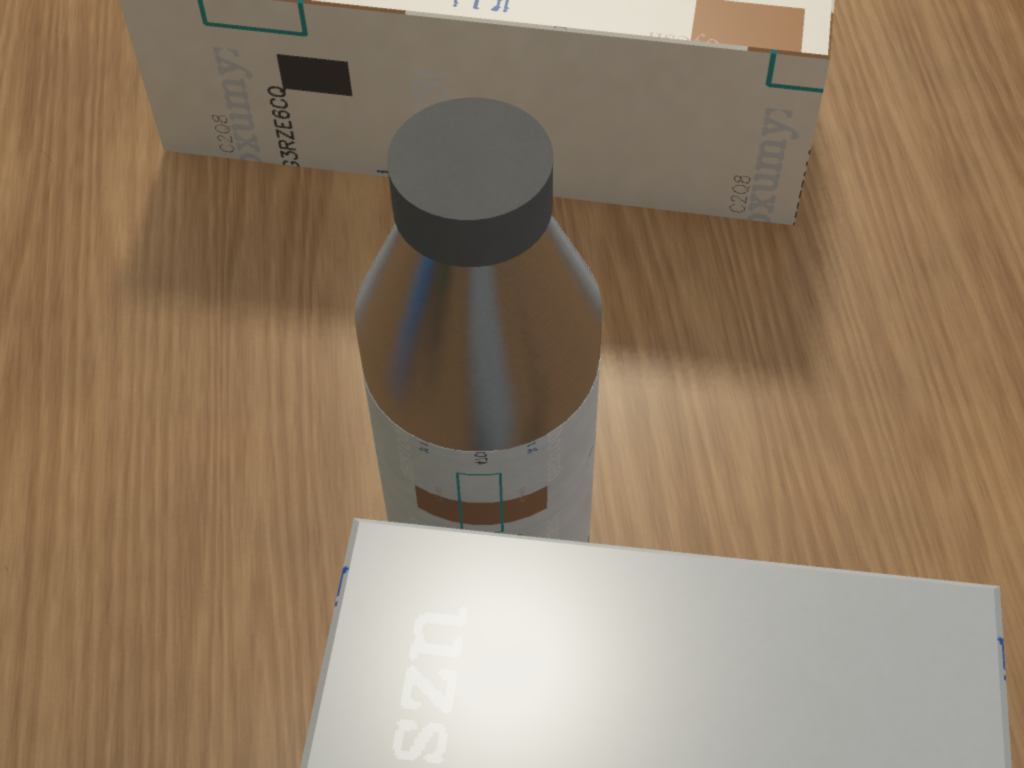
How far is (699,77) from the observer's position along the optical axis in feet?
1.330

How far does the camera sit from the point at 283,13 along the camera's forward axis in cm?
41.2

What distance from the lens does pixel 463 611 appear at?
0.139 m

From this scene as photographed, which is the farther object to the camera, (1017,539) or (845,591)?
(1017,539)

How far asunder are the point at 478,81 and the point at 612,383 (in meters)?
0.094

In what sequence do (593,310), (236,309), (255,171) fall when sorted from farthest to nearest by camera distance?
(255,171)
(236,309)
(593,310)

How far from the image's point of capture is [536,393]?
29.0cm

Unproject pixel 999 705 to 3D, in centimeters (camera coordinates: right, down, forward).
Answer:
(4.4, 2.9, 13.3)

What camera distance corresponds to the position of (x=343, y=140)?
0.451 m

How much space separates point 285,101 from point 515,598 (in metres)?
0.326

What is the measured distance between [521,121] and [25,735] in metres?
0.200

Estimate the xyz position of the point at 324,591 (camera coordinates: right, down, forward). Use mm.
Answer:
(-48, 53, 381)

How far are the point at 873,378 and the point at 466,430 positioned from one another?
0.165 m

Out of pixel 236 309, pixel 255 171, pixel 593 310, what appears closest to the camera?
pixel 593 310

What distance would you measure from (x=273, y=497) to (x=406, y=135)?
6.09 inches

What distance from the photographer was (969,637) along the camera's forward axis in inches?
5.38

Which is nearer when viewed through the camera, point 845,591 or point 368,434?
point 845,591

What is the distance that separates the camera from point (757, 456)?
40.2cm

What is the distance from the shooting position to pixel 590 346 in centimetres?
29.6

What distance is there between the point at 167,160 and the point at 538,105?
0.408 feet

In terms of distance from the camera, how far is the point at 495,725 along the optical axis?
0.435 feet

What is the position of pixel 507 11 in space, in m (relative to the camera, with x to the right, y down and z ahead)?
(-0.001, -0.102, 0.404)
